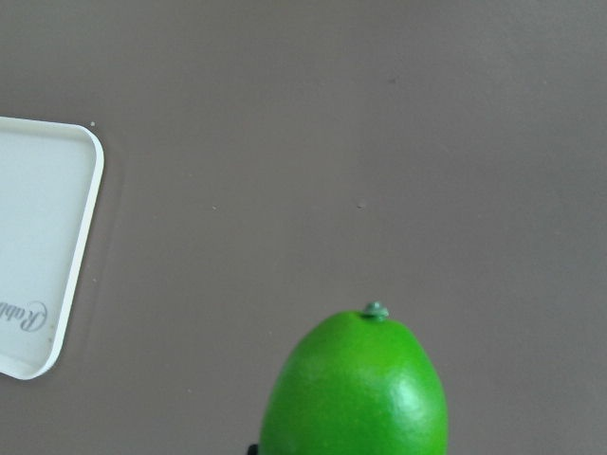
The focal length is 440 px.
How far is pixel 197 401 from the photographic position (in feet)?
1.09

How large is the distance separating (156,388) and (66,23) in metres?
0.35

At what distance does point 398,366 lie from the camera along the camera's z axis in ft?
0.37

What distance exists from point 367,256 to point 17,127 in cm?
36.1

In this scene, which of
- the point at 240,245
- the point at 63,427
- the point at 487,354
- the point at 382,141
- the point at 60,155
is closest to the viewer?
the point at 487,354

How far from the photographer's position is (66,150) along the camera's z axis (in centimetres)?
40.1

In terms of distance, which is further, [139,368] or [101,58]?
[101,58]

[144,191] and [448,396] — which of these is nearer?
[448,396]

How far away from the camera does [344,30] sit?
0.34 m

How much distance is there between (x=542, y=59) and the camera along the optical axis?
0.955 ft

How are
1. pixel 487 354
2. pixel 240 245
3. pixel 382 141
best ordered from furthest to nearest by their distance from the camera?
pixel 240 245 > pixel 382 141 > pixel 487 354

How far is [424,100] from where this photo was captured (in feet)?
1.02

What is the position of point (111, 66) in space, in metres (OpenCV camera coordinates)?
(-0.177, -0.146, 0.401)

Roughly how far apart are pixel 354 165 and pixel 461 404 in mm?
175

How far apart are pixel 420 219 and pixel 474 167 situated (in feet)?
0.16

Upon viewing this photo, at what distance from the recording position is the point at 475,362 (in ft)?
0.91

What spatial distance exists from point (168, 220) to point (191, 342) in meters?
0.10

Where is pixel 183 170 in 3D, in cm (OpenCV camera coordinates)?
(-10.0, -4.6, 36.3)

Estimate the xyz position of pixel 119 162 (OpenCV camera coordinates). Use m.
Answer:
(-0.161, -0.056, 0.383)

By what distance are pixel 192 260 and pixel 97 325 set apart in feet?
0.34

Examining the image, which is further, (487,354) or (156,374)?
(156,374)

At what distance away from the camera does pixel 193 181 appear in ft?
1.18

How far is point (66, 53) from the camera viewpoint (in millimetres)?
420
